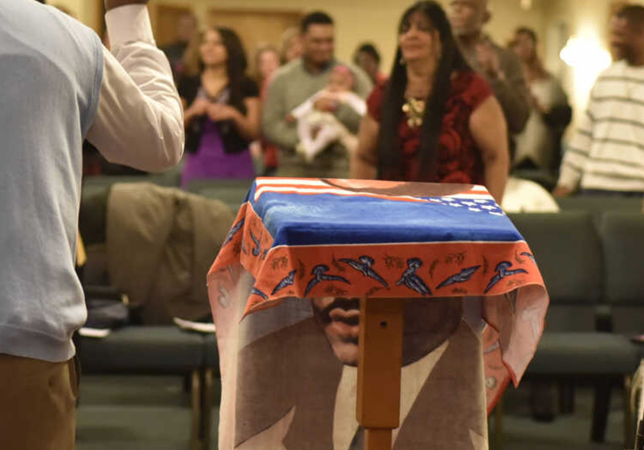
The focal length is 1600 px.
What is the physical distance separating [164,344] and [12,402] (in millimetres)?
3424

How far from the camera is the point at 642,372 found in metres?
5.82

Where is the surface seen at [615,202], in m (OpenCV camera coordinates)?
(1.33, -0.10, 7.33)

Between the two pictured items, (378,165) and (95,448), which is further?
(95,448)

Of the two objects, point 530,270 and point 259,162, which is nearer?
point 530,270

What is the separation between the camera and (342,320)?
125 inches

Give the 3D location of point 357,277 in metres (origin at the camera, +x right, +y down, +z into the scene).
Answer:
(0.06, 0.09, 2.79)

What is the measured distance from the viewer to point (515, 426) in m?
6.60

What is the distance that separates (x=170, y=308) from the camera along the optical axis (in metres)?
6.31

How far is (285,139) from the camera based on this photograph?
295 inches

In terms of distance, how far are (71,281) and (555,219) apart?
4342 mm

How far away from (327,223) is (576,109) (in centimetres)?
1619

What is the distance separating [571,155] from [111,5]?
213 inches

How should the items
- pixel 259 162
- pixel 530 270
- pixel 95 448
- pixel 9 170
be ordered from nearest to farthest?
pixel 9 170
pixel 530 270
pixel 95 448
pixel 259 162

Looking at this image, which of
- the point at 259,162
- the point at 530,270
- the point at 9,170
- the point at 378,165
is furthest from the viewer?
the point at 259,162

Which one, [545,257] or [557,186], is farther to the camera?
[557,186]

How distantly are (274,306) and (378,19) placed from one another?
1672cm

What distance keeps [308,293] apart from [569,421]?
4249mm

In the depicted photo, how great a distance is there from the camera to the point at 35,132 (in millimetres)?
2399

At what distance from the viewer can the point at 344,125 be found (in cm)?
739

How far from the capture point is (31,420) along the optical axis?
2.44 metres

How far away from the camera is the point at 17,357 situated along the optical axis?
2399 mm

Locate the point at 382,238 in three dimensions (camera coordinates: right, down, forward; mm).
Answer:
(105, 24, 2798)
